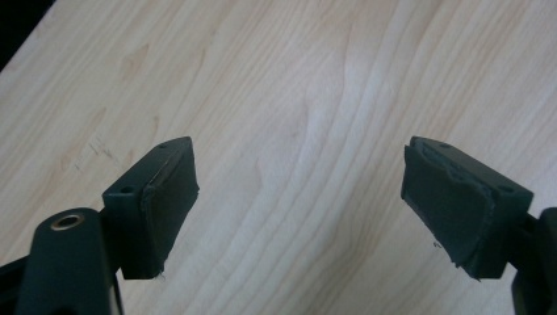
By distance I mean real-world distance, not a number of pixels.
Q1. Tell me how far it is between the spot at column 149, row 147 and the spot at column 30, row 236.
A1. 133 mm or so.

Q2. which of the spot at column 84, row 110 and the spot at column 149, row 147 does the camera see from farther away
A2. Probably the spot at column 84, row 110.

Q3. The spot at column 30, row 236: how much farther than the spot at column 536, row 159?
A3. Estimated 104 mm.

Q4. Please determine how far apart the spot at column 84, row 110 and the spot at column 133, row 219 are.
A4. Best guess: 244 mm.

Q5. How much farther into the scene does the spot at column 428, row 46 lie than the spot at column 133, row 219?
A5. Estimated 97 mm.

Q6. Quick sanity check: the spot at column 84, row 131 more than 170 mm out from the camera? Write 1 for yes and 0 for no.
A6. 1

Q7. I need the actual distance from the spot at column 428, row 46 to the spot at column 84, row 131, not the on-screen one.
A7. Around 276 mm.

